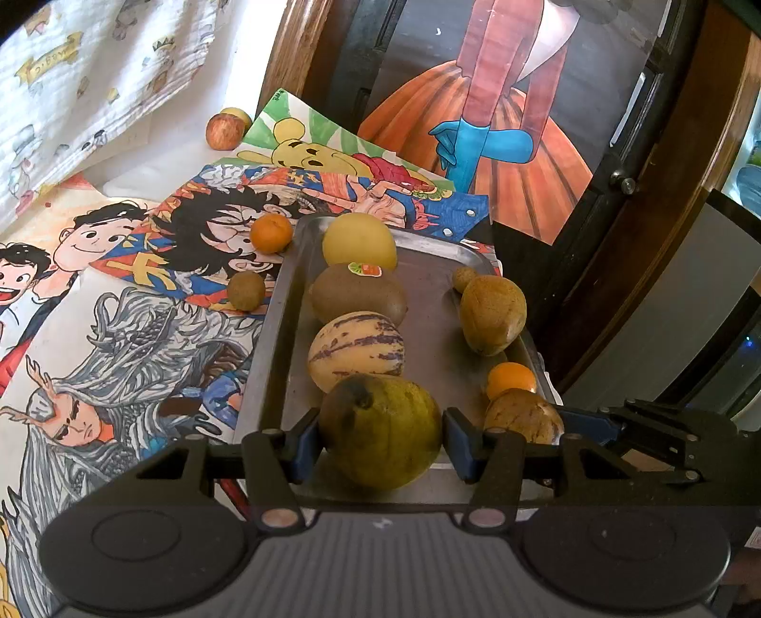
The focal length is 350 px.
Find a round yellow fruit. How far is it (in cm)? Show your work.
Location: (359, 240)
Opposite edges: (323, 237), (395, 243)
Span in the image = √((395 − 323)² + (243 − 237)²) = 72 px
Physical span ≈ 5.9 cm
Distance = focal length × physical span / span in the image = 350 × 5.9 / 72 = 28.7 cm
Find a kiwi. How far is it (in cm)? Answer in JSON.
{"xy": [359, 293], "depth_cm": 20.8}
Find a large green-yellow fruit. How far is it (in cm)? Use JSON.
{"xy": [381, 430], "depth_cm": 11.7}
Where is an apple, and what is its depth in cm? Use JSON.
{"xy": [222, 132], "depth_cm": 42.4}
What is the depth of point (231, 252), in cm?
27.2
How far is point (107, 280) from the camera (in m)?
0.193
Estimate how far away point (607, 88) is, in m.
0.586
